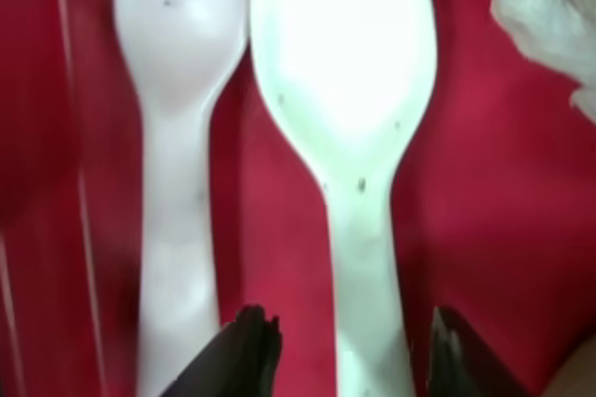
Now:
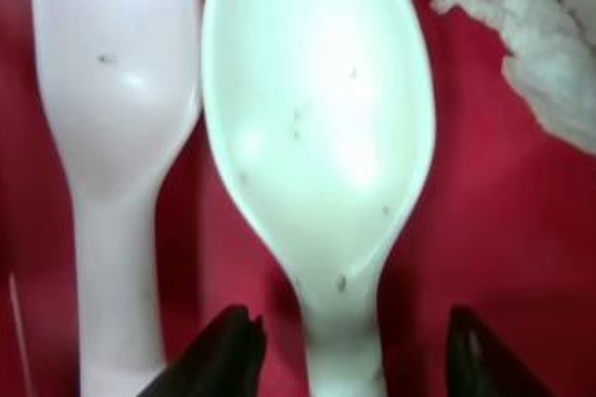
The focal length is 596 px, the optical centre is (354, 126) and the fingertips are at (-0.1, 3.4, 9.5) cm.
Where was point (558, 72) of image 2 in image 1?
[533, 6]
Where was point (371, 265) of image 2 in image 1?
[385, 170]
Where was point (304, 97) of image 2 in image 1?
[333, 33]
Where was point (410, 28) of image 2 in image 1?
out of view
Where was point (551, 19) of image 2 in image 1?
out of view
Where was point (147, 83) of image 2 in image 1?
[204, 22]
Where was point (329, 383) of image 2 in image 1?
[350, 274]
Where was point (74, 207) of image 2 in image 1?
[143, 123]
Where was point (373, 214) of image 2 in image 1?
[387, 128]
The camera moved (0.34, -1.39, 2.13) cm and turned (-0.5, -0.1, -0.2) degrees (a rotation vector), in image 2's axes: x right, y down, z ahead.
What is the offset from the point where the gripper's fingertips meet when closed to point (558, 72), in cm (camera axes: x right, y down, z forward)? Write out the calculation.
In image 1: (533, 6)
Lens distortion: small
Corrected for the turn = (533, 6) rotated by (0.5, 0.1, 0.2) degrees = (535, 1)
Disparity in y = 1 - 72 = -71 px
Pixels from centre = 1 - 126 = -125 px
Depth = (focal length × move down - pixels from centre × move ahead) / disparity = (596 × (-1.39) - (-125) × 2.13) / (-71) = (-828.44 - (-266.25)) / (-71) = -562.19 / (-71) = 7.9 cm
Right of the camera = (x - centre x) × depth / focal length = (558 - 354) × 7.9 / 596 = 2.7 cm
Down from the camera = (y - centre y) × depth / focal length = (72 - 126) × 7.9 / 596 = -0.7 cm
From the fingertips = (right, down, depth) - fingertips = (2.7, -0.7, 7.9) - (-0.1, 3.4, 9.5) = (2.8, -4.1, -1.6) cm
Between the fingers? no
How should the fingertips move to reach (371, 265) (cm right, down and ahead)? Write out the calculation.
In image 1: (385, 170)
Lens distortion: small
Corrected for the turn = (385, 170) rotated by (0.5, 0.1, 0.2) degrees = (386, 165)
Disparity in y = 165 - 265 = -100 px
Pixels from centre = 165 - 126 = 39 px
Depth = (focal length × move down - pixels from centre × move ahead) / disparity = (596 × (-1.39) - 39 × 2.13) / (-100) = (-828.44 - 83.07) / (-100) = -911.51 / (-100) = 9.1 cm
Right of the camera = (x - centre x) × depth / focal length = (371 - 354) × 9.1 / 596 = 0.3 cm
Down from the camera = (y - centre y) × depth / focal length = (265 - 126) × 9.1 / 596 = 2.1 cm
From the fingertips = (right, down, depth) - fingertips = (0.3, 2.1, 9.1) - (-0.1, 3.4, 9.5) = (0.4, -1.3, -0.4) cm
Between the fingers? maybe
